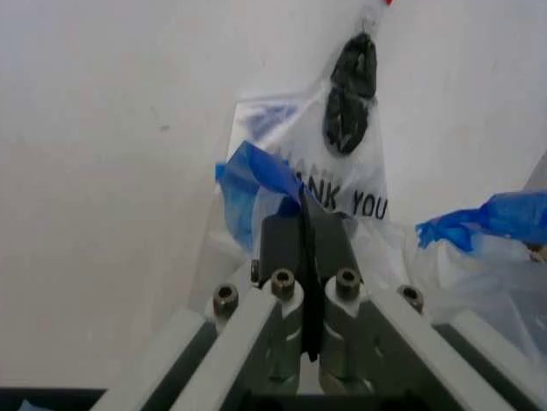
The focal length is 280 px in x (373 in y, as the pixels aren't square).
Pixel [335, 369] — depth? 9.0 centimeters.
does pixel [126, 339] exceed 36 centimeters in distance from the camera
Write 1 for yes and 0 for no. 1
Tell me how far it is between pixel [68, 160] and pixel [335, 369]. 39.9 centimeters.
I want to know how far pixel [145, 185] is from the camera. 39.5 centimeters.
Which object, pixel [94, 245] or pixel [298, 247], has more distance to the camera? Pixel [94, 245].
